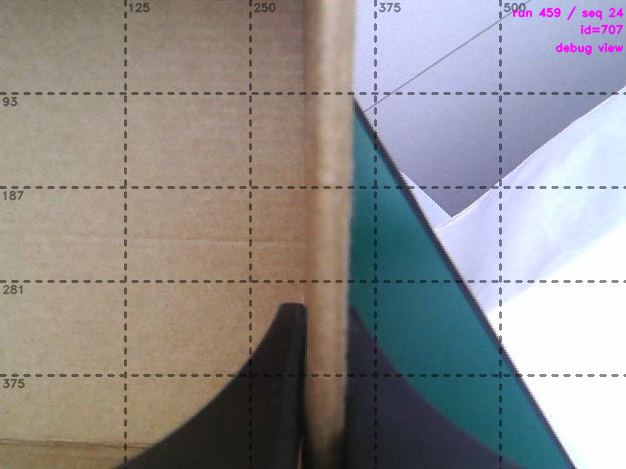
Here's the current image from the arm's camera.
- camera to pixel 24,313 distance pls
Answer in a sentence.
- The z-distance from the camera to pixel 24,313 is 7.1 inches.
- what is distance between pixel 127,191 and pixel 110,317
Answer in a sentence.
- The straight-line distance between pixel 127,191 and pixel 110,317 is 1.8 inches.
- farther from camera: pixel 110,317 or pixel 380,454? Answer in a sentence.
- Of pixel 110,317 and pixel 380,454, the more distant from the viewpoint is pixel 110,317.
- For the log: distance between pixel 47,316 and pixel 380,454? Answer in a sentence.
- Pixel 380,454 lies at a distance from pixel 47,316 of about 6.2 inches.
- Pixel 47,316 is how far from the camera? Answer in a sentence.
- The depth at pixel 47,316 is 7.1 inches.
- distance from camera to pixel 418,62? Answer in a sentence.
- Measured from the camera, pixel 418,62 is 23.3 inches away.
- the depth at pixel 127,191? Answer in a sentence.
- Pixel 127,191 is at a depth of 6.6 inches.
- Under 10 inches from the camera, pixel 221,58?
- yep
